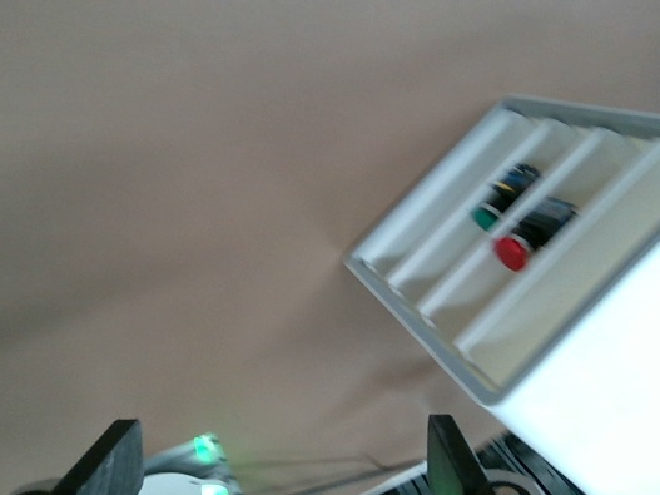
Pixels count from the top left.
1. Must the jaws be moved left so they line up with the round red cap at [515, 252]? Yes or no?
no
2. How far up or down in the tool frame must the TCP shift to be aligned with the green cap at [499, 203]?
up: 7.5 cm
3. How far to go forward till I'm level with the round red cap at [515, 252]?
28.3 cm
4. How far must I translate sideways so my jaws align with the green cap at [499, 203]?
right: 19.7 cm
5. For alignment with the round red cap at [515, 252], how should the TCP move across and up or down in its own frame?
right: 19.0 cm, up: 3.1 cm
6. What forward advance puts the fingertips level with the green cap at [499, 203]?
34.6 cm
